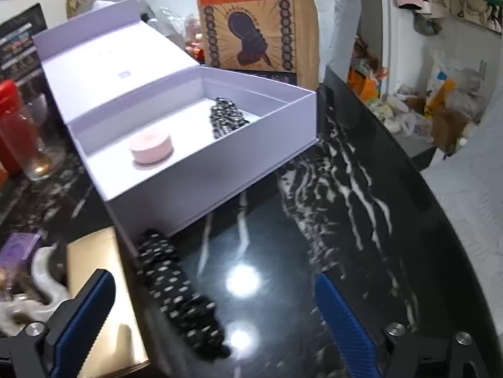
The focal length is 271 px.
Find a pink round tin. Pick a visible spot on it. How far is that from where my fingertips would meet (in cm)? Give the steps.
Where the fingertips would meet: pixel (218, 269), depth ≈ 12.9 cm
Pink round tin: pixel (151, 147), depth ≈ 28.6 cm
Ahead = object depth - fingertip depth = 28.6 - 12.9 = 15.7 cm
Right of the fingertips ≈ -7.1 cm
Down from the fingertips ≈ -8.7 cm
Distance = √(ahead² + right² + down²) = √(15.7² + (-7.1)² + (-8.7)²) = 19.3 cm
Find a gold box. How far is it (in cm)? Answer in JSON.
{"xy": [122, 323], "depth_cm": 11.8}
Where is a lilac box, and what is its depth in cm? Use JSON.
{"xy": [221, 158], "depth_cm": 21.3}
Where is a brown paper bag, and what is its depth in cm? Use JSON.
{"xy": [252, 13], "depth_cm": 29.8}
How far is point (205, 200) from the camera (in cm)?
22.2
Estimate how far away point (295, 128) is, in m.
0.250
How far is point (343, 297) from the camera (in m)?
0.089
